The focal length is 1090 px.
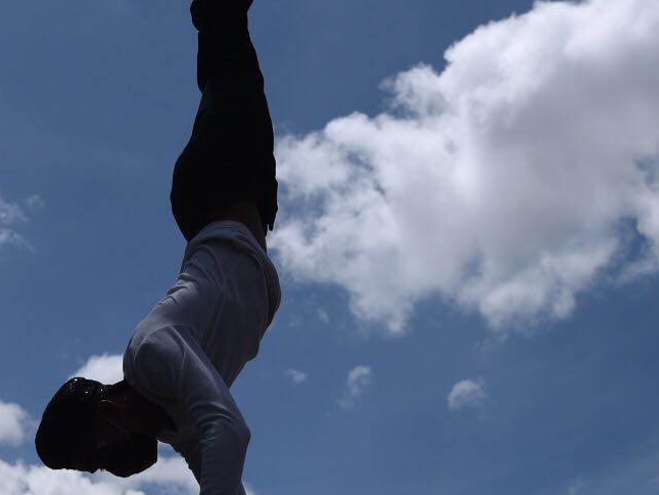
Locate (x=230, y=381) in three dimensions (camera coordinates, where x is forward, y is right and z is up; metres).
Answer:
(3.17, -0.29, -0.39)

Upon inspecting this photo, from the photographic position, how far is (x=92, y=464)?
293 cm

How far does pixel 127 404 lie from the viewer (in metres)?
2.86

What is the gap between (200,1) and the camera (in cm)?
361

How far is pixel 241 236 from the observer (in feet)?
10.3

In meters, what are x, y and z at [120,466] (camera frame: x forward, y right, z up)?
(2.92, -0.58, -0.60)

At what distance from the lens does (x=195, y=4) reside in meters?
3.62

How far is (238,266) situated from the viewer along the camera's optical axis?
122 inches

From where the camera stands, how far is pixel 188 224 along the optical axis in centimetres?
329

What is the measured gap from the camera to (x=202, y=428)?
2.63m

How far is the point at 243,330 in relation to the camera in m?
3.09

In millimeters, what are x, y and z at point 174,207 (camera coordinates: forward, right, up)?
(3338, -481, 123)
